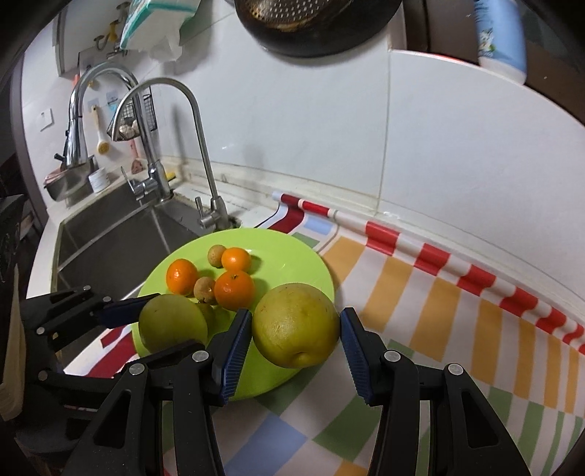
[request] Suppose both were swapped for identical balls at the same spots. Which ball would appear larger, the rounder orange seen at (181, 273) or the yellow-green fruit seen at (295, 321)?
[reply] the yellow-green fruit
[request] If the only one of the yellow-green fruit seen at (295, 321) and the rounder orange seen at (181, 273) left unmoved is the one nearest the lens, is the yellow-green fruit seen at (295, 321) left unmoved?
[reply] yes
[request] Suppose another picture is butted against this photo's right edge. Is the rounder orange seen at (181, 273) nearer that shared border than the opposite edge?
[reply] no
